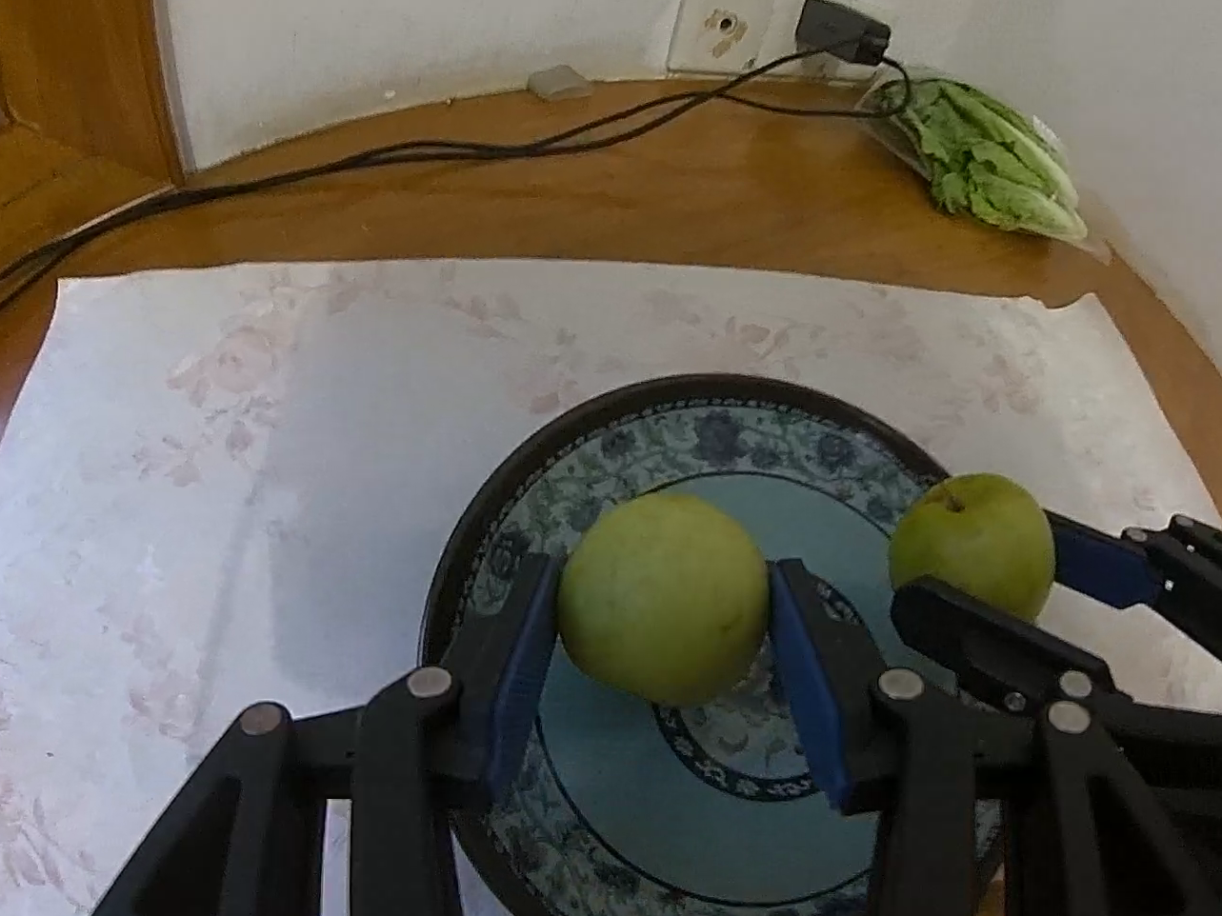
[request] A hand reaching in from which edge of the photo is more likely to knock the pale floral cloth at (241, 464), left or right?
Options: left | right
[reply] left
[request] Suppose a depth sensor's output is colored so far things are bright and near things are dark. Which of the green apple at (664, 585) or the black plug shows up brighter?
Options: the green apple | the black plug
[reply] the black plug
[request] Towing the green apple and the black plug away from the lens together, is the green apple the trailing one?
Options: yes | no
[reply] yes
